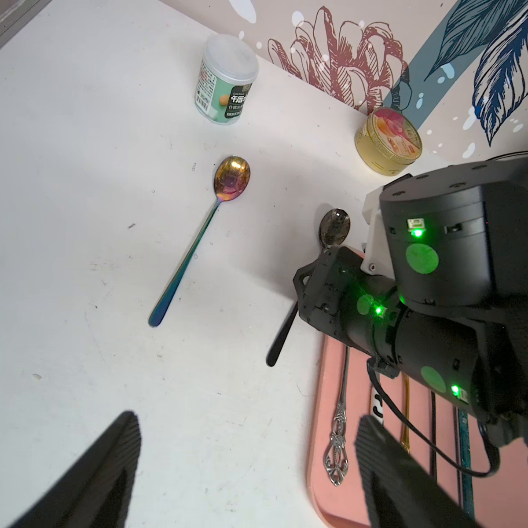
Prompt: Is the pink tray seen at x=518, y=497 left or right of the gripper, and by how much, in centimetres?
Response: right: 30.4

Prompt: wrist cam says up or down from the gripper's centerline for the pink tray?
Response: down

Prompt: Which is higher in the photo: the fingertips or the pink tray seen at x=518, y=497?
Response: the fingertips

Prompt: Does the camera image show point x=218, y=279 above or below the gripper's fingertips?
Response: above

